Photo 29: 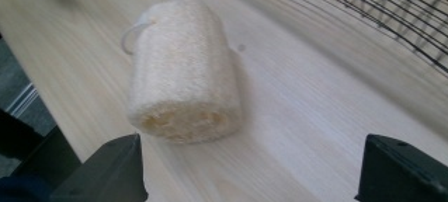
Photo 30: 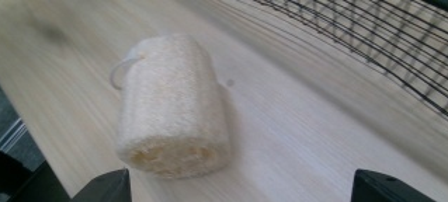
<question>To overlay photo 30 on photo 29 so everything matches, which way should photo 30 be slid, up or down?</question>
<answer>up</answer>
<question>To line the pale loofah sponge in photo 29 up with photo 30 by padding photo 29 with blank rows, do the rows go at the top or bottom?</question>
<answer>top</answer>
